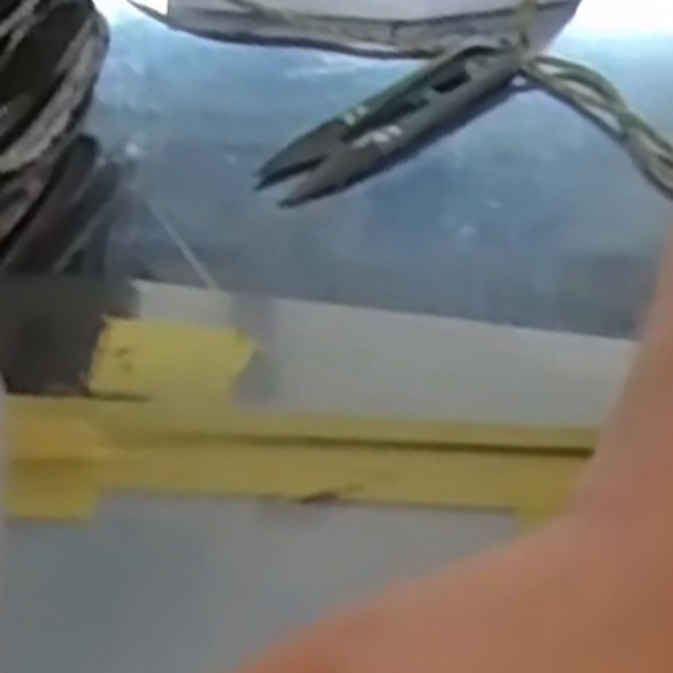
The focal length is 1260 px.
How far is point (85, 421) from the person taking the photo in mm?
314

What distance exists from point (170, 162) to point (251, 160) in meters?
0.025

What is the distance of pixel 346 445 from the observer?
0.315 m

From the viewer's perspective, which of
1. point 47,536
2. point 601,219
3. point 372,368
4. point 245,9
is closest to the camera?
point 47,536

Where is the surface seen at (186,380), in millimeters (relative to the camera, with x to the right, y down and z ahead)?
(-38, 11, 325)

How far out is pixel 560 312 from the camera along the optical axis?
351mm

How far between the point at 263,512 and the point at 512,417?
69 millimetres

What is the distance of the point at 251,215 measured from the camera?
1.204 feet

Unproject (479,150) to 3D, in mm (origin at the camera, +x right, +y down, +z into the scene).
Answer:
(45, -58, 393)

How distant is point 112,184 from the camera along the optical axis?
0.380 metres

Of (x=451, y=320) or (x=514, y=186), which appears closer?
(x=451, y=320)

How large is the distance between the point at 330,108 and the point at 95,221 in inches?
3.28

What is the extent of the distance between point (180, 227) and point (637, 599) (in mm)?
206

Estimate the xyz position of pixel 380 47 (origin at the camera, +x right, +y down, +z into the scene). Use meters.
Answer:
(0.015, -0.098, 0.425)

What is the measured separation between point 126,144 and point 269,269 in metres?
0.071

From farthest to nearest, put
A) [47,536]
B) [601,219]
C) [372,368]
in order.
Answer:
[601,219] > [372,368] > [47,536]

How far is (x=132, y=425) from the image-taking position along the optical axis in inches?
12.43

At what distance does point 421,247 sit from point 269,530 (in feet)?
0.342

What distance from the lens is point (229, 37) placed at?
1.428ft

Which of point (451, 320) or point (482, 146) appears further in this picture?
point (482, 146)

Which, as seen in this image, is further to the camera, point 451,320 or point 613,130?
point 613,130

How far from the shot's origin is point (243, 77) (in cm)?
41.4

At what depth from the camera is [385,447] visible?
31.6cm
